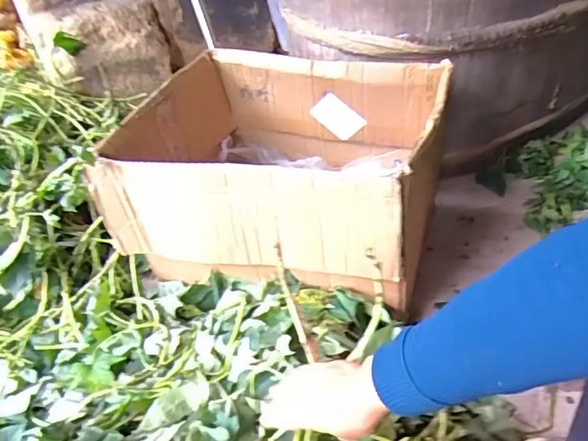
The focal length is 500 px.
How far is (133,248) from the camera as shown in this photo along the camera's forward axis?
948 millimetres

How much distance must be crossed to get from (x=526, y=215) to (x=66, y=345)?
102.3 centimetres

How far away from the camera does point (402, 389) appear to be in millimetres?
422

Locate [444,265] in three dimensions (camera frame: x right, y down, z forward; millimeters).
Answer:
(323, 95, 1062)

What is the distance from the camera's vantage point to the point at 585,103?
1487 millimetres

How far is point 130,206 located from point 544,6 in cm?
96.7

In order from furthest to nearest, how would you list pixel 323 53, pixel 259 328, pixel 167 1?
pixel 167 1
pixel 323 53
pixel 259 328

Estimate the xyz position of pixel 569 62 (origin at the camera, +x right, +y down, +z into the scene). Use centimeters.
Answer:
(70.7, -40.5, 126.1)

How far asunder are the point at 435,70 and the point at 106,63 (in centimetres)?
88.7

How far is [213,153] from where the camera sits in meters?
1.24

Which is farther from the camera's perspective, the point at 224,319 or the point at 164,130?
the point at 164,130

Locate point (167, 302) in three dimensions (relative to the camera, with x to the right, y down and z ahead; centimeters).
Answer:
(-24.9, 16.2, 99.2)

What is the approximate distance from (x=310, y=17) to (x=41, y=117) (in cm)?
67.9

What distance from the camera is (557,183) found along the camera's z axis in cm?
122.8

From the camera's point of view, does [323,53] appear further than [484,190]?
No

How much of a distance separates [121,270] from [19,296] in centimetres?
18.7

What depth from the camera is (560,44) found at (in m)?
1.15

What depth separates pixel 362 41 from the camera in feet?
3.46

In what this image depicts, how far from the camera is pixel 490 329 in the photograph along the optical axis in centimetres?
34.6

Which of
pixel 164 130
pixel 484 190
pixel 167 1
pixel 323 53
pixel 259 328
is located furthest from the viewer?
pixel 167 1

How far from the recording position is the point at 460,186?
50.94 inches

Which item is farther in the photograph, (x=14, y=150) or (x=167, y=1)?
(x=167, y=1)

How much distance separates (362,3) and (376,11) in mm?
33
